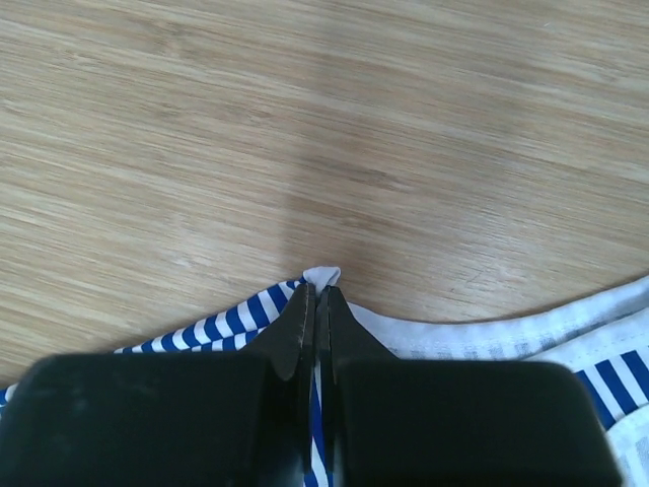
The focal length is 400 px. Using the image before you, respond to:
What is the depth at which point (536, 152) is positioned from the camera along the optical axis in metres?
0.133

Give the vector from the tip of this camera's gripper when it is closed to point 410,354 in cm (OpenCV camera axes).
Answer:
(3.5, 2.5, 0.4)

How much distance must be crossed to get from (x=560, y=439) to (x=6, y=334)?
0.222 meters

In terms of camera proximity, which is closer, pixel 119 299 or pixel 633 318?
pixel 633 318

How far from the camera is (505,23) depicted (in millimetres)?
126

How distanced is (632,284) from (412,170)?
88mm

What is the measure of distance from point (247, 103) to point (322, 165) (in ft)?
0.114

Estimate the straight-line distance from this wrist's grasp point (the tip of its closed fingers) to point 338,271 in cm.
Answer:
1.0

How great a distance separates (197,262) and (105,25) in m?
0.092

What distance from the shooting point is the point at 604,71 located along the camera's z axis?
125 millimetres

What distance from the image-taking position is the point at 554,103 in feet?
0.424

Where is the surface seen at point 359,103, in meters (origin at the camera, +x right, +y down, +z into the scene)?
(0.012, -0.048, 0.137)

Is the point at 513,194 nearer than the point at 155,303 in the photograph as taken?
Yes

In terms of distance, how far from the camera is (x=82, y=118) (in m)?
0.150

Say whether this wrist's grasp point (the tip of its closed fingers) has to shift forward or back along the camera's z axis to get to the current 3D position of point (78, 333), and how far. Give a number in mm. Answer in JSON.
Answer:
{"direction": "forward", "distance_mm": 24}

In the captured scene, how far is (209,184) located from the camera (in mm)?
150

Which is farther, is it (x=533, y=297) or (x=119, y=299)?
(x=119, y=299)

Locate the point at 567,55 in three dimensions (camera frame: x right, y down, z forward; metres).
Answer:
(0.077, -0.060, 0.125)

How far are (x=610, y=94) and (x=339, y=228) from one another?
99 millimetres

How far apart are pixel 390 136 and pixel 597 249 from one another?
8.3cm

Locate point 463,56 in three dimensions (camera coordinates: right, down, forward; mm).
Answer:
(45, -61, 129)

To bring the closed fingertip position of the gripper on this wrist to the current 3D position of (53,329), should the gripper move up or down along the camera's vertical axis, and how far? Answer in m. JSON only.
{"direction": "down", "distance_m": 0.020}

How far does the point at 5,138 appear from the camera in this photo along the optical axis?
156mm

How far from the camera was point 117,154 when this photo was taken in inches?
5.98

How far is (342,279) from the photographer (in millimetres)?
152
